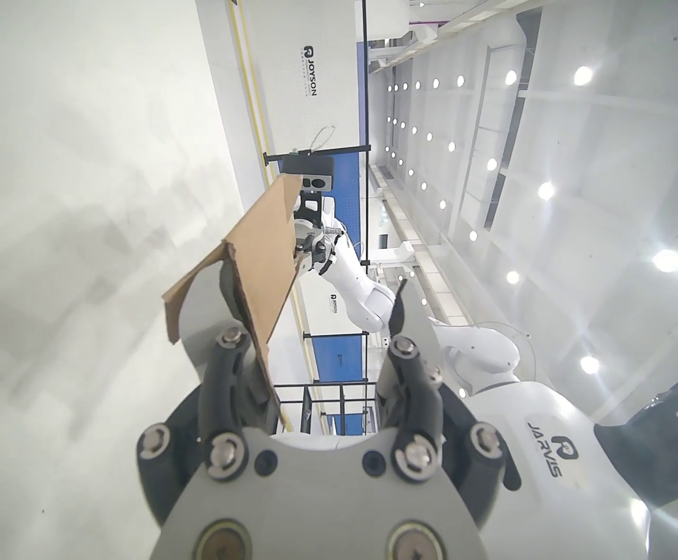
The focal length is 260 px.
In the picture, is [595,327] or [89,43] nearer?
[89,43]

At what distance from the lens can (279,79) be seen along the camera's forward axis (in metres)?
2.367

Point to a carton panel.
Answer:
[259, 253]

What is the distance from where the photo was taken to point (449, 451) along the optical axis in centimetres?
6.5

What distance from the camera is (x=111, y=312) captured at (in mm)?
243

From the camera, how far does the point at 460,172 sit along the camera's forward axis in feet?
17.224

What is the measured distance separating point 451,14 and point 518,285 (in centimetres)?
479.2

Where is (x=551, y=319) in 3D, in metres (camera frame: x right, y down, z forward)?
(3.546, 0.543, 3.780)

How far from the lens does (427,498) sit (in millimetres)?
49

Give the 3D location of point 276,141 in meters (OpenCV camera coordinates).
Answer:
(-0.521, -1.554, 2.717)

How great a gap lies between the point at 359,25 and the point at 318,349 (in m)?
4.246

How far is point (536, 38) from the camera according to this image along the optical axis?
3257 millimetres

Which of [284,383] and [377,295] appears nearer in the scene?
[377,295]

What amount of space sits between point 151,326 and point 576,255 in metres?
4.820

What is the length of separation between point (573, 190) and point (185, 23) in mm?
4730

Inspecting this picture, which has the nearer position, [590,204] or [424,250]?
[590,204]

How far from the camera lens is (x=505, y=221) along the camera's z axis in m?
4.434

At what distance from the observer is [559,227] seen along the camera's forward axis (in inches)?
138.63
